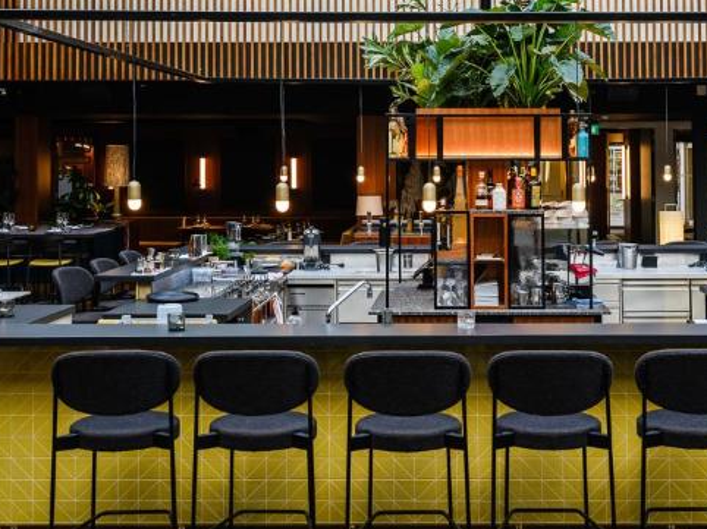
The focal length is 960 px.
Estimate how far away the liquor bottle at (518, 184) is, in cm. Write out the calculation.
Edge pixels: (519, 165), (517, 209)
Physical size ≈ 29.5 cm
Size in pixels = √((519 - 517)² + (209 - 165)²) = 44 px
Depth = focal length · physical size / size in pixels = 960 · 29.5 / 44 = 643.6 cm
